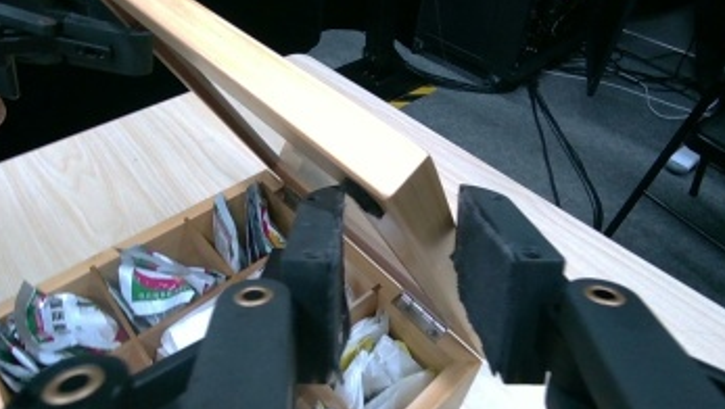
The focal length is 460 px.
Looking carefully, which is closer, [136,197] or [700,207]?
[136,197]

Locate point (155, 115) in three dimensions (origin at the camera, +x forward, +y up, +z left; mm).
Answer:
(559, 111, 257)

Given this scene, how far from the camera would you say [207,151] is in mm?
516

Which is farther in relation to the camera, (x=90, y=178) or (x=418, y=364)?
(x=90, y=178)

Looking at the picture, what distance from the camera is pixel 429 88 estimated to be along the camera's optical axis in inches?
69.20

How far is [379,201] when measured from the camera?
91mm

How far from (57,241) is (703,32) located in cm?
218.7

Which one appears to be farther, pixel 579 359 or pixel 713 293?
pixel 713 293

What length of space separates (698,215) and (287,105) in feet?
5.286

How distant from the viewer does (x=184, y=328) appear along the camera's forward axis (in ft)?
0.955

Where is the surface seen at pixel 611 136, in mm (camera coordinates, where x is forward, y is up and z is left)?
(1602, 242, -883)

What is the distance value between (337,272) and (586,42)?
2.263 meters

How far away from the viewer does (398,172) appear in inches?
3.46

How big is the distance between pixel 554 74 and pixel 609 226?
916 millimetres

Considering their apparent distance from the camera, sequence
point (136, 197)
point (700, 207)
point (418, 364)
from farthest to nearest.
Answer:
point (700, 207)
point (136, 197)
point (418, 364)

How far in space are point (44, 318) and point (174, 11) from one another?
0.221 meters

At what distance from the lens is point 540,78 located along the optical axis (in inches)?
73.45

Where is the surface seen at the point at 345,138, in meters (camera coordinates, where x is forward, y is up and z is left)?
(0.094, 0.014, 0.003)

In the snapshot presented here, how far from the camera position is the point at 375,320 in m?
0.309

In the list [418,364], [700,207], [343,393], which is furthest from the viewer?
[700,207]

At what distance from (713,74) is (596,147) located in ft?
2.213

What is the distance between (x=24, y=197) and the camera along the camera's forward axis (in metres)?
0.456

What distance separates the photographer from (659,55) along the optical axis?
1942 mm
